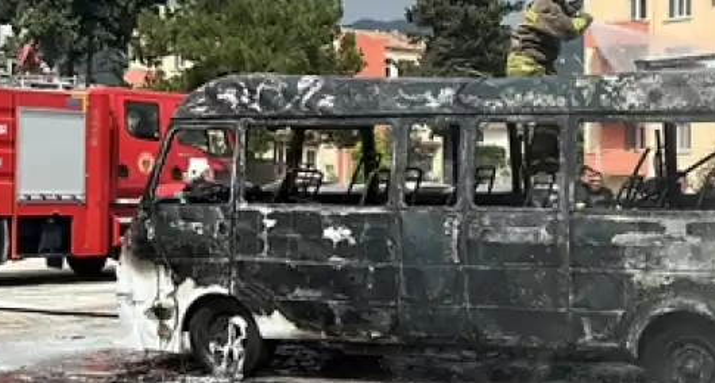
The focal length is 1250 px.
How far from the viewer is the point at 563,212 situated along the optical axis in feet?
27.0

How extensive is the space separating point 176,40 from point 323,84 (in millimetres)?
21299

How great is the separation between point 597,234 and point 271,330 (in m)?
2.55

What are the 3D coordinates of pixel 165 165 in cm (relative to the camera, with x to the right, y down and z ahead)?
(-148, -20, 971)

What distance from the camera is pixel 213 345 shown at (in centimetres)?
949

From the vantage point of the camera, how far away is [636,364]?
8263 mm

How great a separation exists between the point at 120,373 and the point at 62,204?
26.1 feet

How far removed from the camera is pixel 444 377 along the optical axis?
9.37 metres

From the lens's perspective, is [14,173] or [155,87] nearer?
[14,173]

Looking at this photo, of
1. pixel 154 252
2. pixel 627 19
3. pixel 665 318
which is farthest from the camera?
pixel 627 19

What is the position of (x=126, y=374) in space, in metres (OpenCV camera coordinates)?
(-1.77, 1.40, 9.71)

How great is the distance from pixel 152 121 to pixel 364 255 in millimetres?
9419

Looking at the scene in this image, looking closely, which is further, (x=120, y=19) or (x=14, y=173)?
(x=120, y=19)

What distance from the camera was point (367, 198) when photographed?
9032 millimetres

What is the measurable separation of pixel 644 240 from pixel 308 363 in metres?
3.27

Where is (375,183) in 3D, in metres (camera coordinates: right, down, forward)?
(0.13, -0.06, 9.10)

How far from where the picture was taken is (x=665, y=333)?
8.01 meters

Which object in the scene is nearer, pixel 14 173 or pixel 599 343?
pixel 599 343

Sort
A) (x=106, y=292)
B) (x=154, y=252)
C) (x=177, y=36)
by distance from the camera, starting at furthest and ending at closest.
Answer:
(x=177, y=36)
(x=106, y=292)
(x=154, y=252)

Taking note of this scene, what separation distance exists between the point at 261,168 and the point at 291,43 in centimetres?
2052

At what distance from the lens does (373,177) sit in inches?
360

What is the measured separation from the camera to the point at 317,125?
30.1 feet

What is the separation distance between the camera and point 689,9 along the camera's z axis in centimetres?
4467
